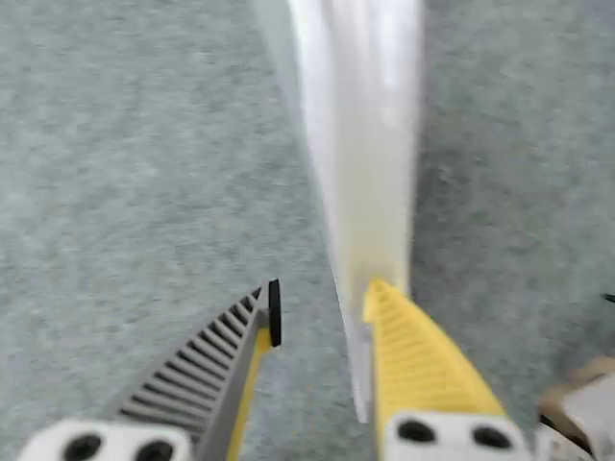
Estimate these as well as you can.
The spot at [92, 118] is how far from the camera in centimetres?
28.8 cm
I'm checking: the spot at [278, 220] further than 50 cm from the camera?
no
Between the spot at [601, 316] and the spot at [92, 118], what's the distance in centimetres?
35.9 cm
Give me the depth of the spot at [601, 316]. Use centimetres.
28.9 cm
Length of the straight line joining the spot at [308, 242] and the spot at [203, 290] in centimetres?
7.5 cm
